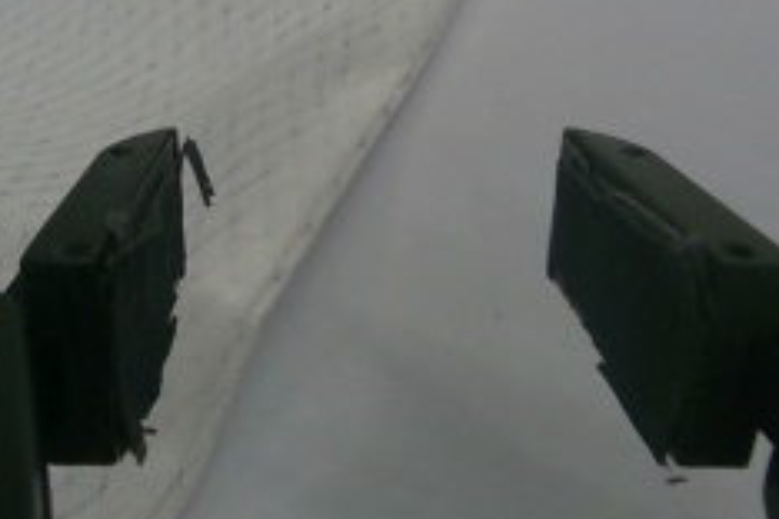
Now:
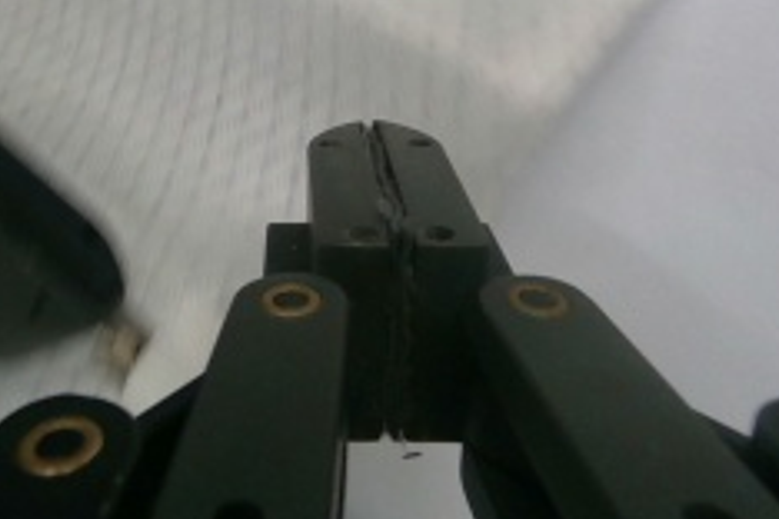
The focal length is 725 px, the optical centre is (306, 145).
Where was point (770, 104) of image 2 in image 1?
[485, 240]
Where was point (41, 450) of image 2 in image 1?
on the gripper
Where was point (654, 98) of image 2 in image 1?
[378, 249]
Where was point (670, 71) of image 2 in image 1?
[392, 217]
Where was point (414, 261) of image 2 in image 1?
on the gripper
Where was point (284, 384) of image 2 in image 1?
on the gripper
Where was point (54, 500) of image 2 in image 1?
on the gripper
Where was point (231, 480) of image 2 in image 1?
on the gripper
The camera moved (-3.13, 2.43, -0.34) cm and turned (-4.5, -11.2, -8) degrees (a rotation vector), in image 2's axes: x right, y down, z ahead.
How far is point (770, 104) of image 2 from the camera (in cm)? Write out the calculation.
Same point in image 1: (485, 240)
Lens distortion: small
With the camera's turn undone = (485, 240) rotated by (4.5, 11.2, 8) degrees = (630, 223)
Disparity in x = 630 - 770 = -140 px
Pixels from centre = 630 - 306 = 324 px
Depth = (focal length * move right - pixels from centre * move ahead) / disparity = (725 * (-3.13) - 324 * (-0.34)) / (-140) = (-2269.25 - (-110.16)) / (-140) = -2159.09 / (-140) = 15.4 cm
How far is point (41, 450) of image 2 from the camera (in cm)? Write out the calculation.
Same point in image 1: it moves with the camera, so can't triangulate
Depth by eye: about 5.6 cm
